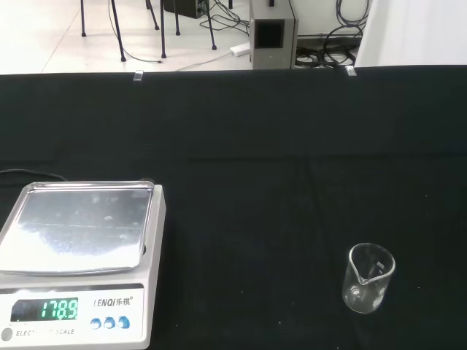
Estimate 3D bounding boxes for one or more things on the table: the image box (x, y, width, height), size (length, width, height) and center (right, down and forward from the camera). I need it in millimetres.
1. clear glass beaker: [342, 243, 53, 71]; [53, 52, 78]; [163, 131, 551] mm

